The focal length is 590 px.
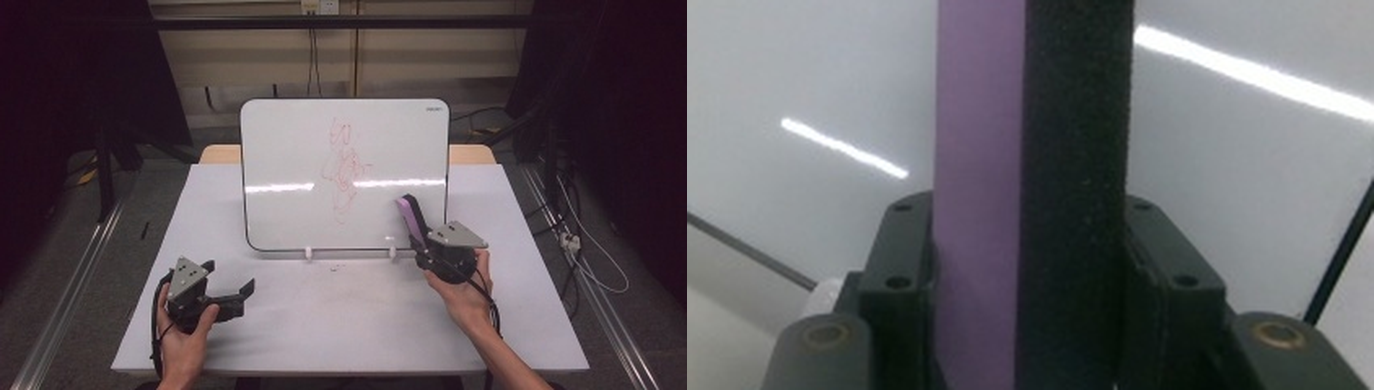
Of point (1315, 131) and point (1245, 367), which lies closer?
point (1245, 367)

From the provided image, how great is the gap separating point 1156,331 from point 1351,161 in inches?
3.41

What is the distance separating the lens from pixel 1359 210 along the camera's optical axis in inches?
5.40

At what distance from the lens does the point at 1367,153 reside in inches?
5.39

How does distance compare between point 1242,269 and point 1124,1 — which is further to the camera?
point 1242,269

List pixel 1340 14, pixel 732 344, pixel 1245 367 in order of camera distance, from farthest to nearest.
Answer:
pixel 732 344 → pixel 1340 14 → pixel 1245 367

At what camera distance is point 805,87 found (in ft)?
0.500

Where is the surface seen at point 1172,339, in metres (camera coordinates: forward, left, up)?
(0.074, -0.017, -0.018)

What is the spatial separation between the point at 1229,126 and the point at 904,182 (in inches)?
3.10

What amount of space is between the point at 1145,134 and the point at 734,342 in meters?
0.129

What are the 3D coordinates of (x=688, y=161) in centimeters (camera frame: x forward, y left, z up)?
(15.6, 9.7, 1.0)

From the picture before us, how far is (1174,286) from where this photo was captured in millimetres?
73

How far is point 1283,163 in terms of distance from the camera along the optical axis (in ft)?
0.455

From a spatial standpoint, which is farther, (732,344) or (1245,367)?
(732,344)

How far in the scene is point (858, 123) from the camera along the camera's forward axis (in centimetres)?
15.0

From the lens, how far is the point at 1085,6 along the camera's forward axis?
0.229ft

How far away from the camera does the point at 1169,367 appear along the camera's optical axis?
75mm

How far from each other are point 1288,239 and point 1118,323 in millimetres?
73

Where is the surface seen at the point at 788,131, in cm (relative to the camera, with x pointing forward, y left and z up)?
(15.2, 6.5, 1.7)

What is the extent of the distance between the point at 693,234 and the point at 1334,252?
0.186m

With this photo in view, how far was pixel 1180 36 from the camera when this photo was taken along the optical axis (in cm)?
14.1

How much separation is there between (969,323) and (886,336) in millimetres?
11

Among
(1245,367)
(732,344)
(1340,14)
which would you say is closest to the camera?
(1245,367)
